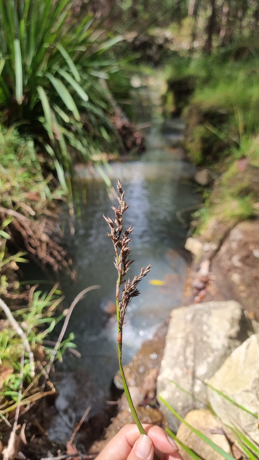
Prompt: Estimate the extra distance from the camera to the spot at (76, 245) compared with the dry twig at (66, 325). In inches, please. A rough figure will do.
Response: 11

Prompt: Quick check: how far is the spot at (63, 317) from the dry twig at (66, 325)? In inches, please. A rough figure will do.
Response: 2

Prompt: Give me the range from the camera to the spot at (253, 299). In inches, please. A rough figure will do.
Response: 32

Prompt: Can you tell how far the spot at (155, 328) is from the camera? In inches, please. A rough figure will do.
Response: 34

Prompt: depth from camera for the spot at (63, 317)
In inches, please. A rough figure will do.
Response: 32

